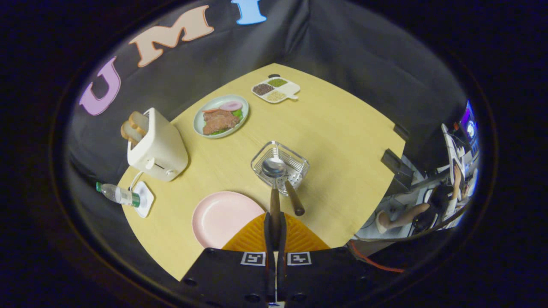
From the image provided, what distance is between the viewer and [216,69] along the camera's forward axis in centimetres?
48.5

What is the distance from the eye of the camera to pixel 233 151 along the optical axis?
375 millimetres

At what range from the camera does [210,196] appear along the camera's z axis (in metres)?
0.290

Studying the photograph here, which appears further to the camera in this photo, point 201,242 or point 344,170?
point 344,170

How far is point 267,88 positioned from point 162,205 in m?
0.597

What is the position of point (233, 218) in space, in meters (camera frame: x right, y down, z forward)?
(-0.103, 0.157, 0.290)

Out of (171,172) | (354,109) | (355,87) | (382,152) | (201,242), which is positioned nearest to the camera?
(201,242)

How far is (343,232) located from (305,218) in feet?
0.351

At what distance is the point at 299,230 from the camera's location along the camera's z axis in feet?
0.336

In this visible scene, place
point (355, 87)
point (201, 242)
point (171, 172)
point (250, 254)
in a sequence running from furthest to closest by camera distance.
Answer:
point (355, 87), point (171, 172), point (201, 242), point (250, 254)

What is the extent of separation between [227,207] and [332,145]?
1.086 ft

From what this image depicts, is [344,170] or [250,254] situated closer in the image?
[250,254]

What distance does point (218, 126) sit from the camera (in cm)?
37.4

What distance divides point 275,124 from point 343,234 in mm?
394

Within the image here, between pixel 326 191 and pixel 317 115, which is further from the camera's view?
pixel 317 115

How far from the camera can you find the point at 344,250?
61 millimetres

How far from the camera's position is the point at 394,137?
370mm

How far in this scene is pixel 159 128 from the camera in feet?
0.831

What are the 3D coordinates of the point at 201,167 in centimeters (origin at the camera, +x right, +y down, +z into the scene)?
(-21.3, 2.6, 35.5)

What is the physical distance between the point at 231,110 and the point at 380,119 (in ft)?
1.776

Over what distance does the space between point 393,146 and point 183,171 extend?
0.685m

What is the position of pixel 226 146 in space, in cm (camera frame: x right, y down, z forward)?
(-14.4, -4.4, 38.2)

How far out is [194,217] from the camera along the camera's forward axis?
10.45 inches
